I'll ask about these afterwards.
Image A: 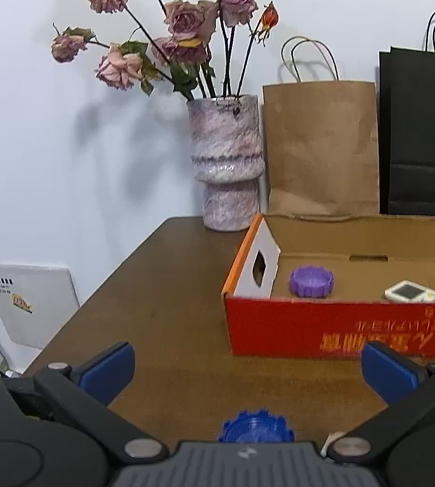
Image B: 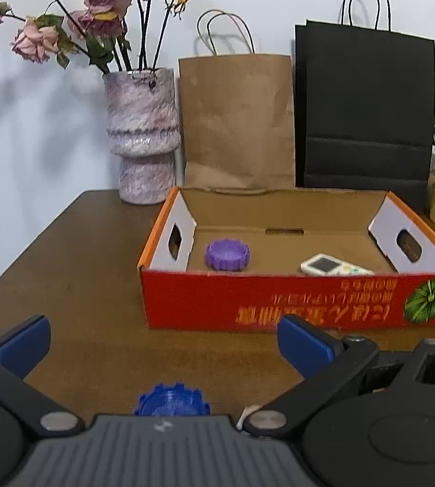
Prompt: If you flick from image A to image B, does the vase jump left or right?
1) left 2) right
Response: 1) left

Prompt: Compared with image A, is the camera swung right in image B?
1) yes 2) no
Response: 1) yes

